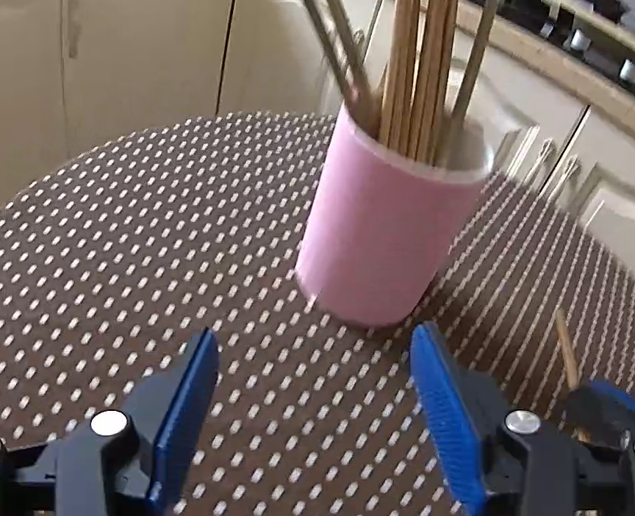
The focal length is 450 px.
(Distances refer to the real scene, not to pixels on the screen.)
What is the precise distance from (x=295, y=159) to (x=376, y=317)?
0.165m

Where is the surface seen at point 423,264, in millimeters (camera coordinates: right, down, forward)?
(56, 4, 233)

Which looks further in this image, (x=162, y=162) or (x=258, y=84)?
(x=258, y=84)

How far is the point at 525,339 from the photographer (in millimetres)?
285

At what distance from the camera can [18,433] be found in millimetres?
168

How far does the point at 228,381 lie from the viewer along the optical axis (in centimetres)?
22.1

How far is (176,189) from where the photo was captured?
307 mm

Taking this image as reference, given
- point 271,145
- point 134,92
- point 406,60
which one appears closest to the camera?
point 406,60

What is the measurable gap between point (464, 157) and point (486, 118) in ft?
1.765

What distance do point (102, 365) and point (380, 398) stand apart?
0.145 m

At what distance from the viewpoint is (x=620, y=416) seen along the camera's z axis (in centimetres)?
14.9

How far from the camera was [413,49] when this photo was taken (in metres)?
0.219

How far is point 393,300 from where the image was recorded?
0.822ft

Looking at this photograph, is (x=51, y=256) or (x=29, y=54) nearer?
(x=51, y=256)

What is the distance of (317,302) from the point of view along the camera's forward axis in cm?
26.7

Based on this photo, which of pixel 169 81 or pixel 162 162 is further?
pixel 169 81

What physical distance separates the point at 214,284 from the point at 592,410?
0.211 m

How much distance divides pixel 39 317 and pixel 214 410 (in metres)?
0.109

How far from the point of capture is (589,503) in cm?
6.5

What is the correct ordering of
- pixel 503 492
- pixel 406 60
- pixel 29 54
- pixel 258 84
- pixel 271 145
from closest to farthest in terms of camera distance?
pixel 503 492
pixel 406 60
pixel 271 145
pixel 29 54
pixel 258 84

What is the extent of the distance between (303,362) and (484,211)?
0.750 ft

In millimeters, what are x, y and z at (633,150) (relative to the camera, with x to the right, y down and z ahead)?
(475, -150, 544)

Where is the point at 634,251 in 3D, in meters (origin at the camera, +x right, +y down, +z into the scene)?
(0.513, 0.001, 0.603)
